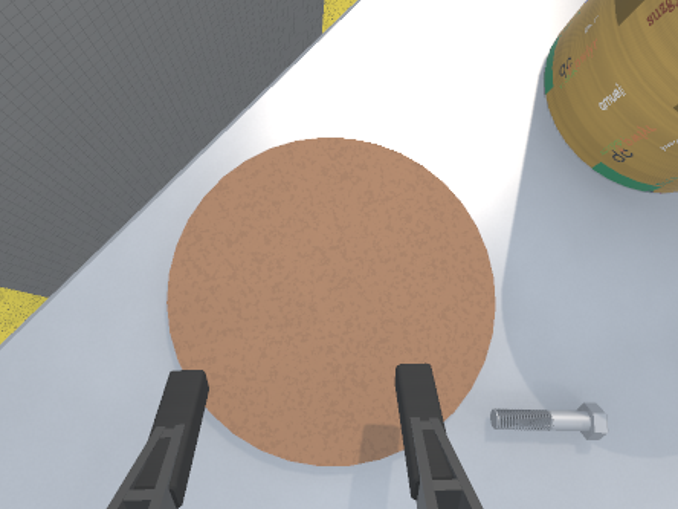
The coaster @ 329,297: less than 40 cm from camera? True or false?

true

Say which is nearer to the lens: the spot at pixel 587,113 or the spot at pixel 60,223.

the spot at pixel 587,113

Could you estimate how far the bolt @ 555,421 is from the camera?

15 cm

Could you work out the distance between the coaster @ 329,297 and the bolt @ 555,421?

8 cm

